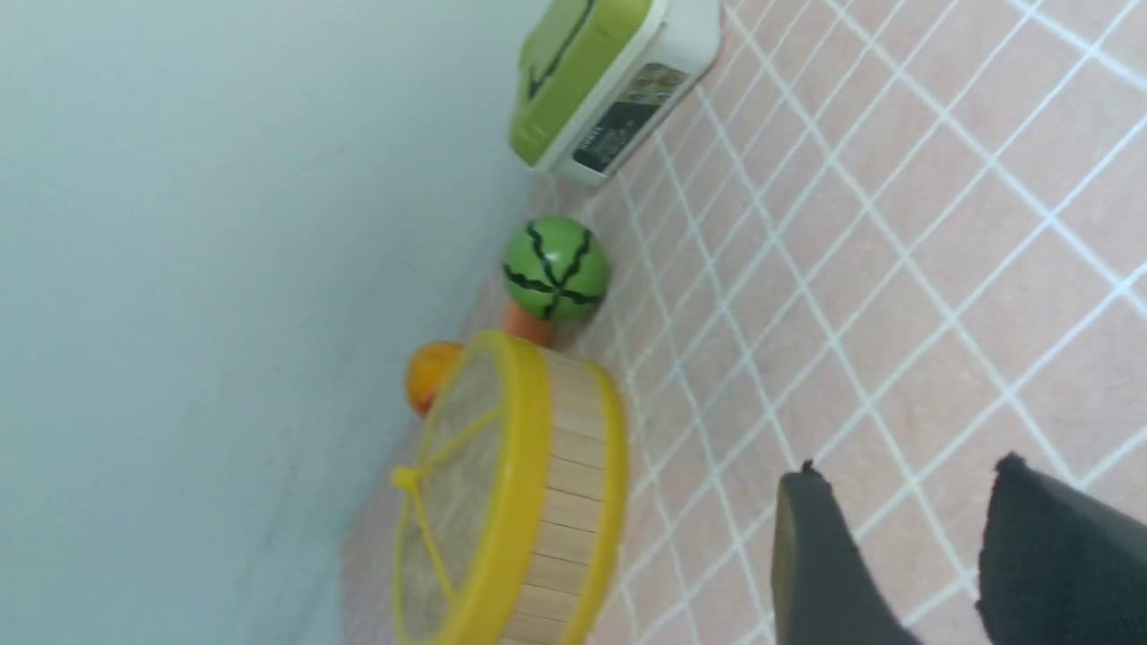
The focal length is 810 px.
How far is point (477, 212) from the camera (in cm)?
88.1
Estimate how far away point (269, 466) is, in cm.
107.7
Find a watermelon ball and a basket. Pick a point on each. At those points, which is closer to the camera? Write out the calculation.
Watermelon ball: at (556, 267), depth ≈ 57.0 cm
Basket: at (515, 486), depth ≈ 46.6 cm
Compare the depths: 46.6 < 57.0
Closer: basket
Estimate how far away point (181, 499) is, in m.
1.081
